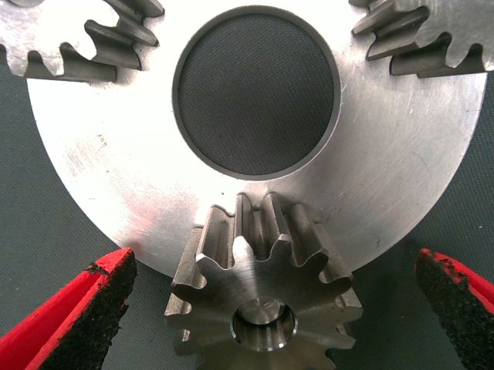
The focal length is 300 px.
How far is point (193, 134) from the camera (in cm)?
9.7
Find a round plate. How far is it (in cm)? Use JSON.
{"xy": [374, 176], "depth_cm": 9.6}
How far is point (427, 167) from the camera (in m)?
0.095
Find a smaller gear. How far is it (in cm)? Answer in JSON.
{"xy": [433, 38], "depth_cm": 6.0}
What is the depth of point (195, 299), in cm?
7.5
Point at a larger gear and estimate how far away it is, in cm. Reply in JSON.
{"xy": [263, 298], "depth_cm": 8.2}
